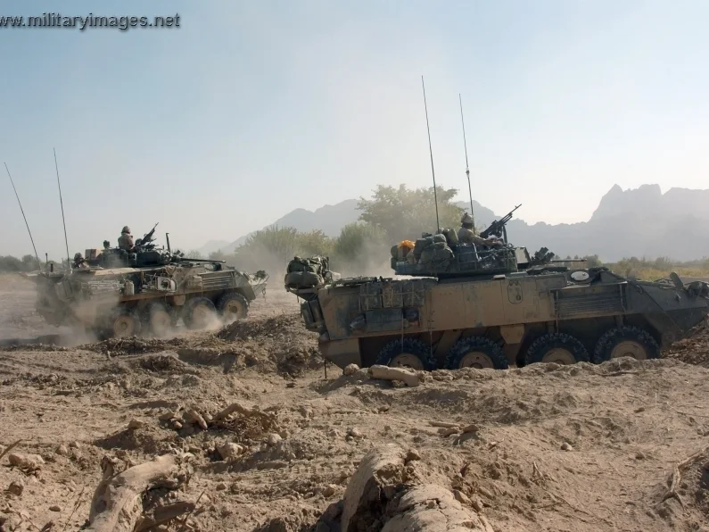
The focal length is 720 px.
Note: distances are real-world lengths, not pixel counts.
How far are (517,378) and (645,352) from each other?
2.88m

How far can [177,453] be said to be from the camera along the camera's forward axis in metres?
6.21

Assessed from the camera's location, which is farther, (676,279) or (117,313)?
(117,313)

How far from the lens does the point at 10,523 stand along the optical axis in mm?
4482

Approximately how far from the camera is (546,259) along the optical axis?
42.0 ft

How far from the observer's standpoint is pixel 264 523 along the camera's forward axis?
14.8ft

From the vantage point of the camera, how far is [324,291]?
37.1 ft

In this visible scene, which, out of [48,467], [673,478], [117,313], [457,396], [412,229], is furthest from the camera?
[412,229]

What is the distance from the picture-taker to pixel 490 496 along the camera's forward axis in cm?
448

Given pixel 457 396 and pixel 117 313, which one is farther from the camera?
pixel 117 313

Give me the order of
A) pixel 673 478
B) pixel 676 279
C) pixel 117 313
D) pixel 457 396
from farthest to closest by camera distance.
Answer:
pixel 117 313, pixel 676 279, pixel 457 396, pixel 673 478

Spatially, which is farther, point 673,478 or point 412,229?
point 412,229

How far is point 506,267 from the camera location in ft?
37.6

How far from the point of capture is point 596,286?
35.9 feet

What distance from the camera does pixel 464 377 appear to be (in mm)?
9302

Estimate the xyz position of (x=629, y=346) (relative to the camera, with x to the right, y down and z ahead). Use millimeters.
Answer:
(4187, 1231, 10826)

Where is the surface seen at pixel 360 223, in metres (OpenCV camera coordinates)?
(0.39, -2.63, 44.57)

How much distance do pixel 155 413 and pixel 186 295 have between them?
12.2 m

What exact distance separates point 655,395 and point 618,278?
378cm

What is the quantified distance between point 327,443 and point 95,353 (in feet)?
31.7

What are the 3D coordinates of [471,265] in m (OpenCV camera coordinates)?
(1.88, -0.01, 11.47)

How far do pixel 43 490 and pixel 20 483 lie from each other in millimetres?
301

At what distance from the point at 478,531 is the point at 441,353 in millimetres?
8253
